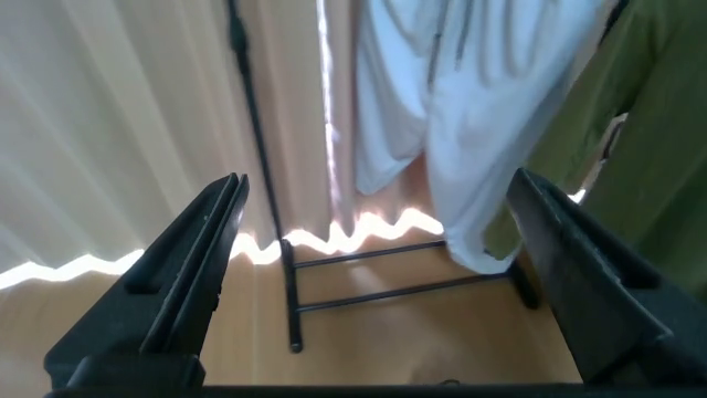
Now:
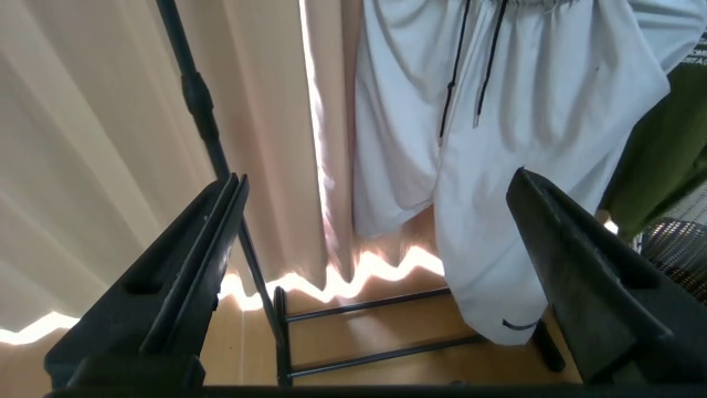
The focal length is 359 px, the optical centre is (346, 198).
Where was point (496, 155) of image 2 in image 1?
[474, 92]
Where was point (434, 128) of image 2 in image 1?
[424, 75]
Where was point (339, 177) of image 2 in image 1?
[344, 131]
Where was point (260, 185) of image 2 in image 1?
[274, 138]
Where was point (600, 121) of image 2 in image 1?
[549, 53]
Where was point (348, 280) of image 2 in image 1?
[349, 234]
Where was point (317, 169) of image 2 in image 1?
[325, 123]
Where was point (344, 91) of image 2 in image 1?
[350, 48]
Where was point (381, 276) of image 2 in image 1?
[379, 235]
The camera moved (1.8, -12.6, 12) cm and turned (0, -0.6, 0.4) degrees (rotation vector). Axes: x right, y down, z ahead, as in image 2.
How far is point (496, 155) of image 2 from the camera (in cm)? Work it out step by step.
Match in image 1: (474, 92)
Lens distortion: small
With the camera's turn undone = (474, 92) rotated by (0, 0.6, -0.4) degrees = (478, 91)
Shift in y = 91 − 155 = -64 px
Pixels from centre = 91 − 198 = -107 px
Depth = (focal length × move down − pixels from centre × move ahead) ÷ shift = (359 × (-12.6) − (-107) × 12) ÷ (-64) = (-4523.4 − (-1284)) ÷ (-64) = -3239.4 ÷ (-64) = 50.6 cm
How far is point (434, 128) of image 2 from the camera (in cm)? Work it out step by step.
Match in image 1: (424, 75)
Lens distortion: small
With the camera's turn undone = (424, 75) rotated by (0, 0.6, -0.4) degrees = (427, 74)
Shift in y = 74 − 128 = -54 px
Pixels from centre = 74 − 198 = -124 px
Depth = (focal length × move down − pixels from centre × move ahead) ÷ shift = (359 × (-12.6) − (-124) × 12) ÷ (-54) = (-4523.4 − (-1488)) ÷ (-54) = -3035.4 ÷ (-54) = 56.2 cm
